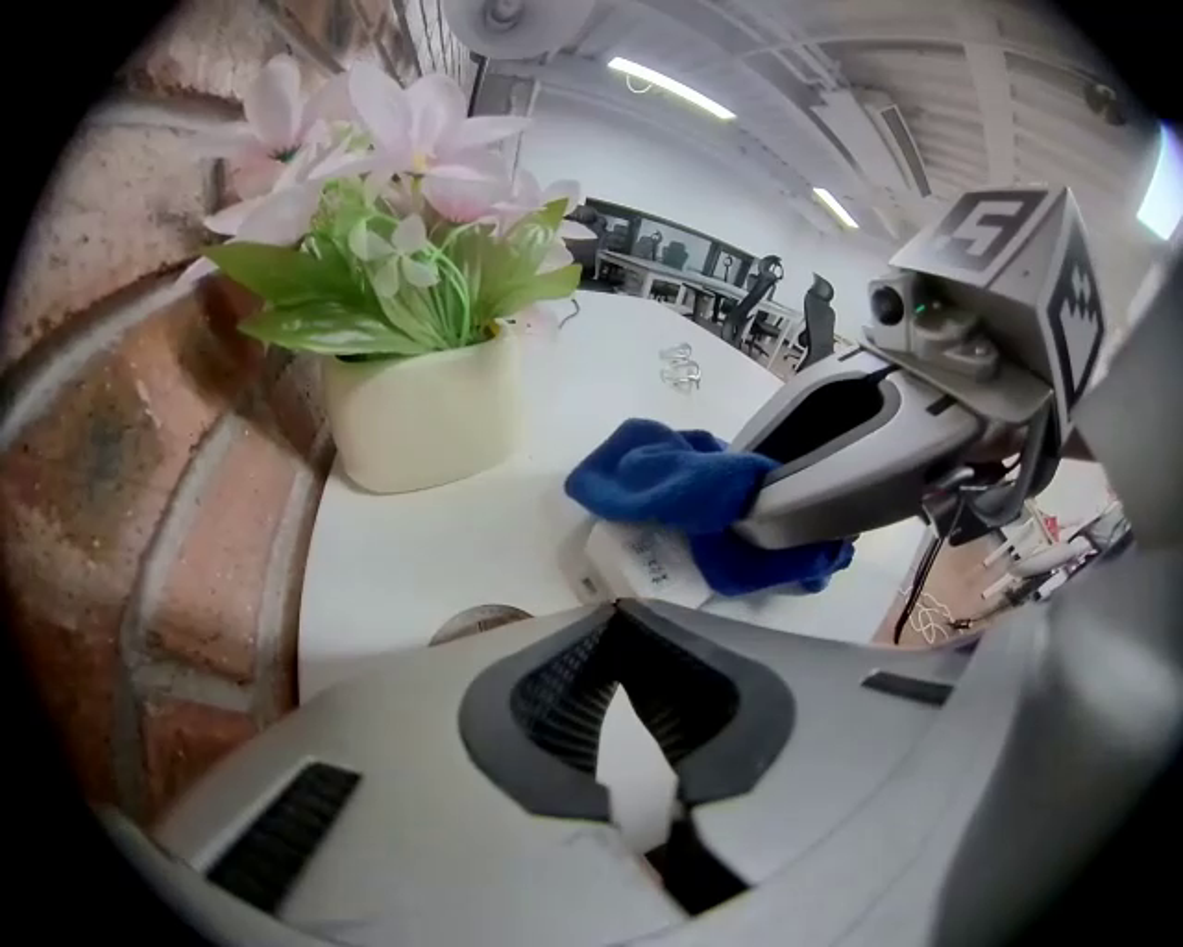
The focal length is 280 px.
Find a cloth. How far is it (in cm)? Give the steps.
Location: (675, 487)
Endpoints: (689, 550), (752, 451)
Apparent size = √((752 − 689)² + (550 − 451)²) = 117 px
Actual size ≈ 4.8 cm
Distance = focal length × actual size / apparent size = 280 × 4.8 / 117 = 11.5 cm
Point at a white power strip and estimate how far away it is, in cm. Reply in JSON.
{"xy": [638, 557], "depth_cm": 11.6}
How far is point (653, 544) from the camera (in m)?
0.12
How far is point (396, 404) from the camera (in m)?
0.11
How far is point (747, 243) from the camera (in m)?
3.20
